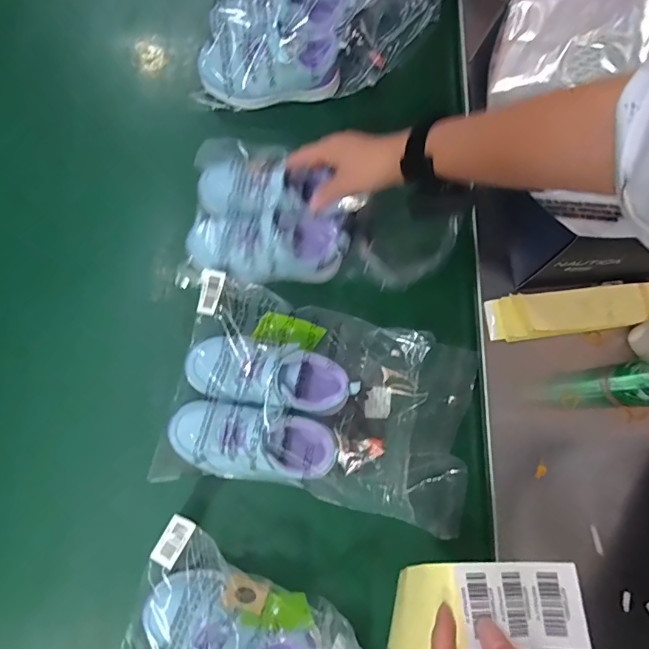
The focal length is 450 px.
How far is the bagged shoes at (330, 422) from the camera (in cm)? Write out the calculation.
Opposite edges: (169, 418), (468, 476)
Physical size ≈ 35.0 cm
Size in pixels = √((468 − 169)² + (476 − 418)²) = 305 px
Depth = focal length × physical size / size in pixels = 450 × 35.0 / 305 = 51.6 cm
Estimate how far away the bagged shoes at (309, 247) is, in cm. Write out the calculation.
Opposite edges: (194, 163), (456, 242)
Physical size ≈ 33.1 cm
Size in pixels = √((456 − 194)² + (242 − 163)²) = 274 px
Depth = focal length × physical size / size in pixels = 450 × 33.1 / 274 = 54.4 cm
